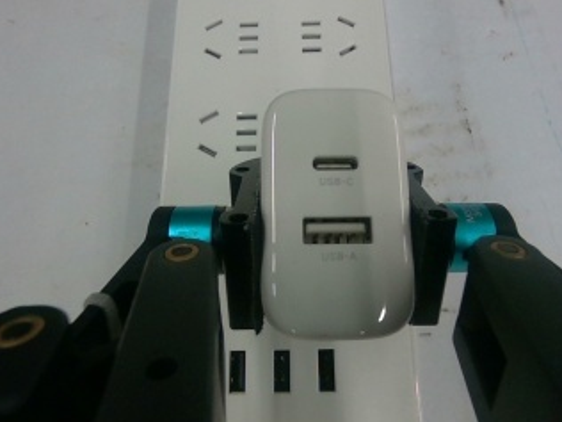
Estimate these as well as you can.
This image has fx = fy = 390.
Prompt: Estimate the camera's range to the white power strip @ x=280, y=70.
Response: 151 mm

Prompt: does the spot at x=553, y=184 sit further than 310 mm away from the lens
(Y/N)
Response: N

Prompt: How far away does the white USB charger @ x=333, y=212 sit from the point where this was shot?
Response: 92 mm

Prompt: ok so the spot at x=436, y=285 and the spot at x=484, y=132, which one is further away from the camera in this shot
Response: The spot at x=484, y=132

